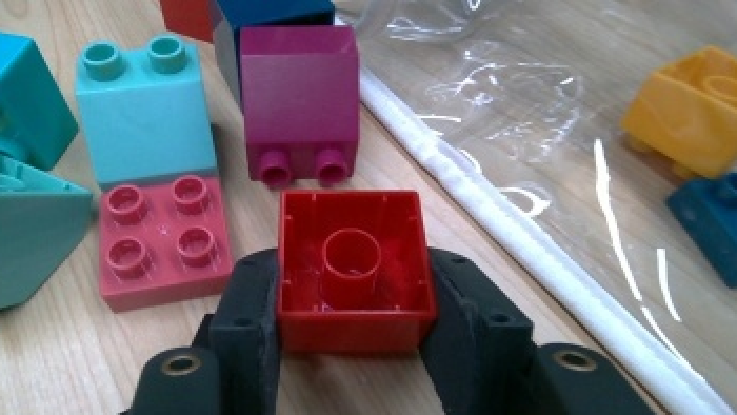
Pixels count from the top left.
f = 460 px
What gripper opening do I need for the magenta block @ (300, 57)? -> About 0.030 meters.
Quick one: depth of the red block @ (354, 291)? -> About 0.087 meters.
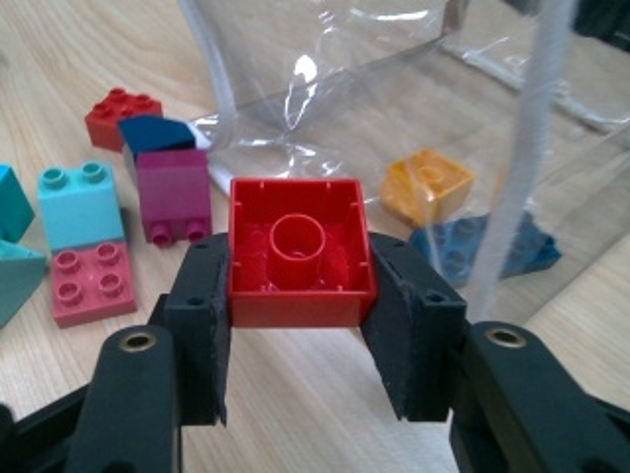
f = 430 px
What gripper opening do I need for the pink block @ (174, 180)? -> About 0.030 meters.
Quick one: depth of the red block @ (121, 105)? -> About 0.241 meters.
